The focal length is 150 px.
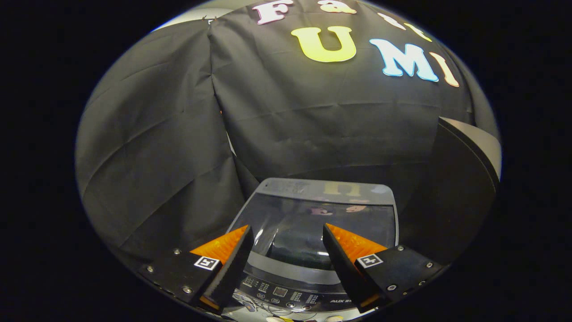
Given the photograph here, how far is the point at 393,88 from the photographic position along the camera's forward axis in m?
0.386

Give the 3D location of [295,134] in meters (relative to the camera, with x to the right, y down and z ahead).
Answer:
(0.021, -0.147, 0.565)

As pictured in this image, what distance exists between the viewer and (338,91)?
459mm

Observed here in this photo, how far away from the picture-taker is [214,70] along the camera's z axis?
1.370ft

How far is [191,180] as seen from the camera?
54.2 centimetres

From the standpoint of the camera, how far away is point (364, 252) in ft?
0.275

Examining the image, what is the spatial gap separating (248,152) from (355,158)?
0.456 meters

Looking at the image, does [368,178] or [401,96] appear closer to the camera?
[401,96]

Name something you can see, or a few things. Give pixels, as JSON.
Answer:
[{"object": "grey top-loading washing machine", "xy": [313, 197]}, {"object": "control panel", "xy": [286, 295]}]

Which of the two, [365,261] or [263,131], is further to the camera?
[263,131]

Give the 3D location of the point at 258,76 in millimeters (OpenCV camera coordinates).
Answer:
(-121, -402, 454)

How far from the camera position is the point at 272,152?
1.982 ft

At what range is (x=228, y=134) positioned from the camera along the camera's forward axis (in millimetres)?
576

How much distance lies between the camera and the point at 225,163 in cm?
62.2

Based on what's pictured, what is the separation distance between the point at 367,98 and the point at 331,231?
1.812 feet

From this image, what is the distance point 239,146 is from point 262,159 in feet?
0.395

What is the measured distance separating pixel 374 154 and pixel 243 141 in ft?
1.813

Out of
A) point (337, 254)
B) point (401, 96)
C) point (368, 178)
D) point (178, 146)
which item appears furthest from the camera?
point (368, 178)
